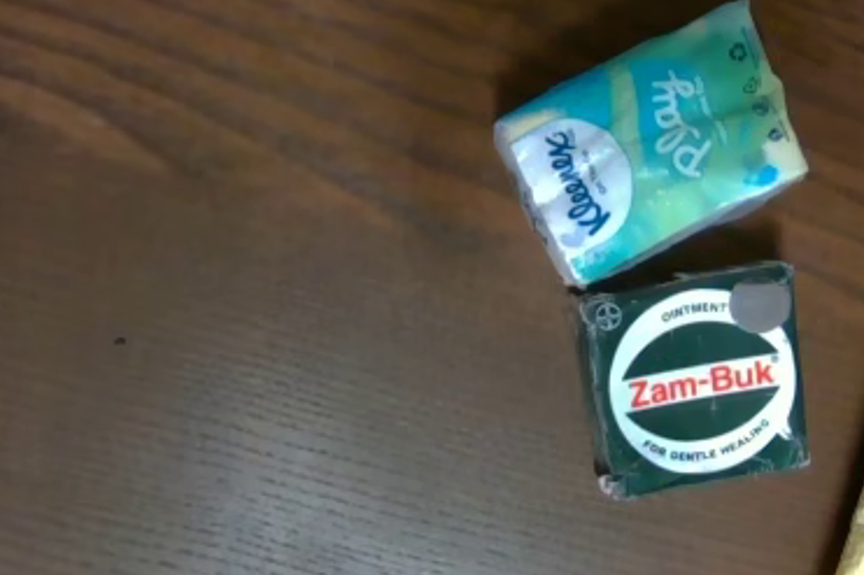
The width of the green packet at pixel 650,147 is 5 centimeters.
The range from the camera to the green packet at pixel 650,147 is 20 centimeters.
